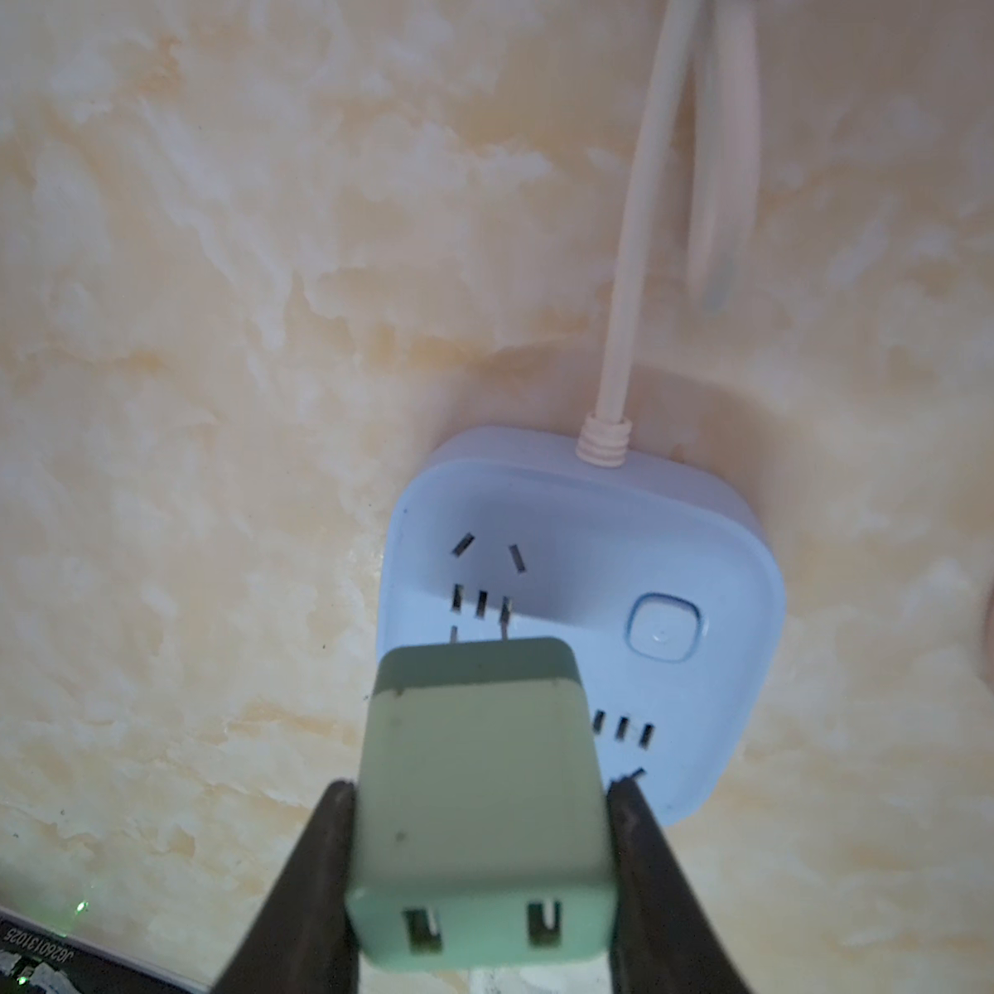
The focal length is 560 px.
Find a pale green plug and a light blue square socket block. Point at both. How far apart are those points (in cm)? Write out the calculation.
Pale green plug: pixel (476, 775), depth: about 8.9 cm
Light blue square socket block: pixel (582, 533), depth: about 12.8 cm
Offset in the image plane: about 4.2 cm
Depth offset = 12.8 - 8.9 = 3.9 cm
Total distance = sqrt(offset in the image plane^2 + depth offset^2) = sqrt(4.2^2 + 3.9^2) = 5.7 cm
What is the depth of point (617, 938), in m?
0.080
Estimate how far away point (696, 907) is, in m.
0.067
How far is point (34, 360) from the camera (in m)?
0.181
